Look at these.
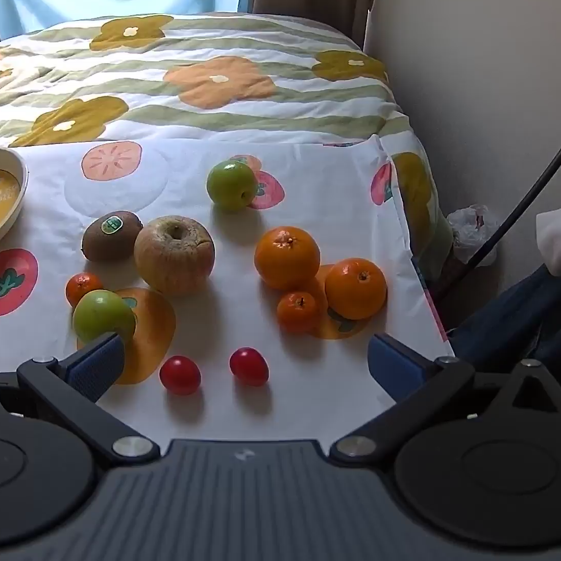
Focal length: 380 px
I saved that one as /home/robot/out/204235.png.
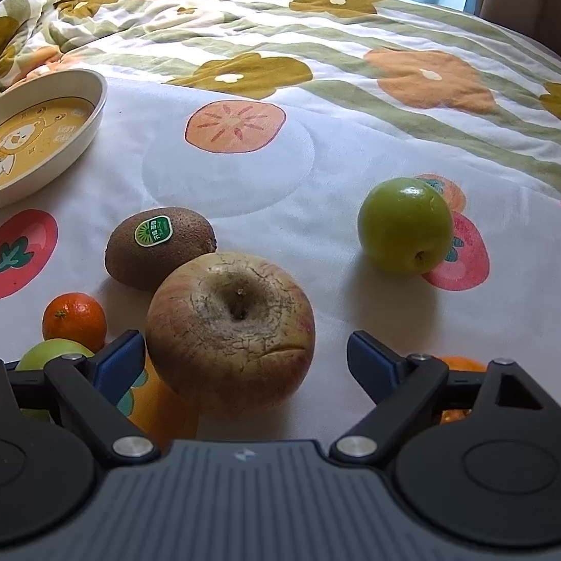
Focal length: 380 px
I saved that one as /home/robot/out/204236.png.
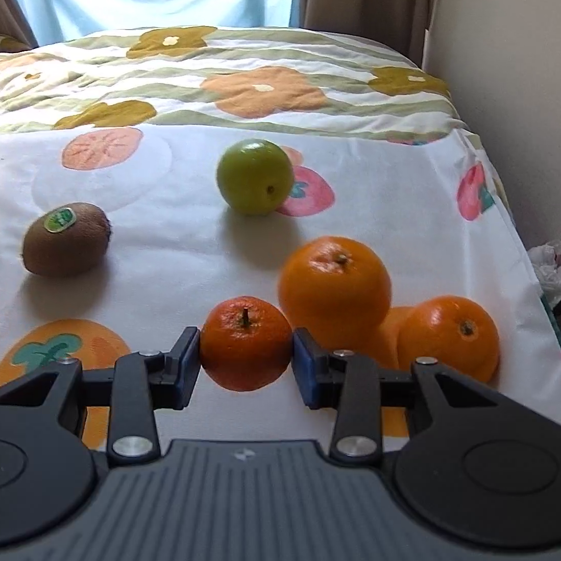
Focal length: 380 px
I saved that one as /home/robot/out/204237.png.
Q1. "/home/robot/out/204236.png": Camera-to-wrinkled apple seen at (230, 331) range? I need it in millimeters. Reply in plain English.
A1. It's about 123mm away.

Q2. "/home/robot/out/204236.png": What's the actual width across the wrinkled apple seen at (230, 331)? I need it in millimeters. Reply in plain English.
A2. Best guess: 60mm.

